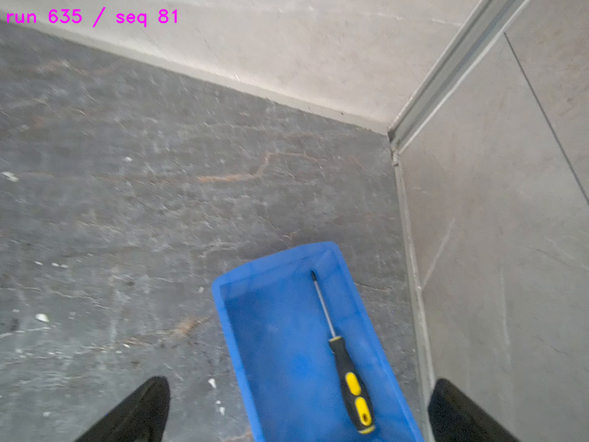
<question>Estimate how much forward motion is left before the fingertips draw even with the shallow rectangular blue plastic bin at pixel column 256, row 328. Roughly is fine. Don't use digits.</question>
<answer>fifteen centimetres</answer>
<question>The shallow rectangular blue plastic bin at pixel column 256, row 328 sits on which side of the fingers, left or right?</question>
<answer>left</answer>
